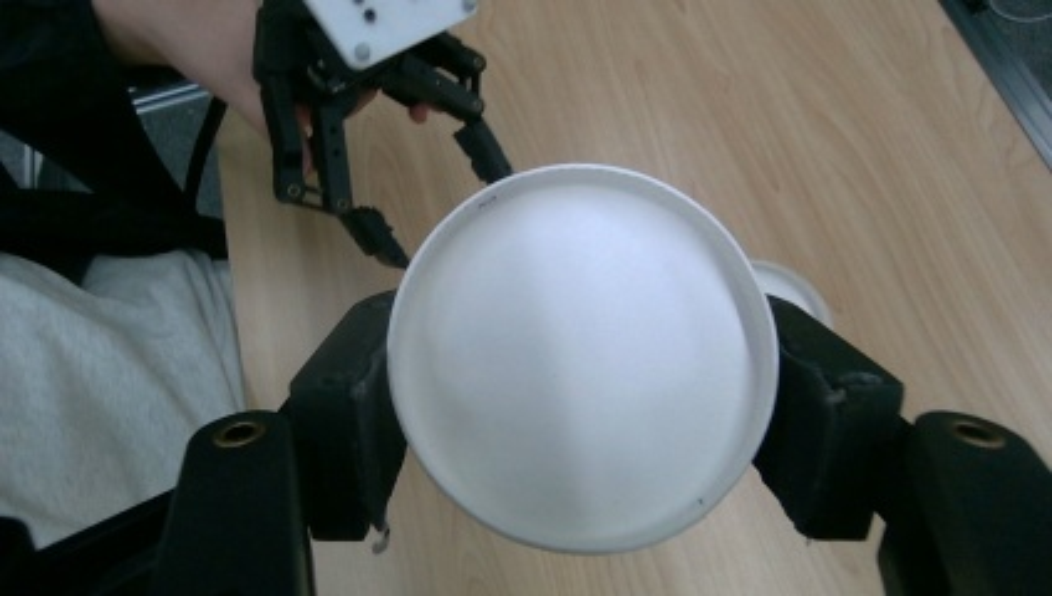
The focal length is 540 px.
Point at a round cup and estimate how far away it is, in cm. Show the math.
Position in the image: (584, 356)
Endpoints: (390, 358), (777, 358)
Span in pixels = 777 − 390 = 387 px
Physical span ≈ 5.4 cm
Distance = focal length × physical span / span in pixels = 540 × 5.4 / 387 = 7.5 cm
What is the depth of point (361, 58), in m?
0.203
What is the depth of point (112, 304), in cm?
35.2
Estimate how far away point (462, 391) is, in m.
0.078
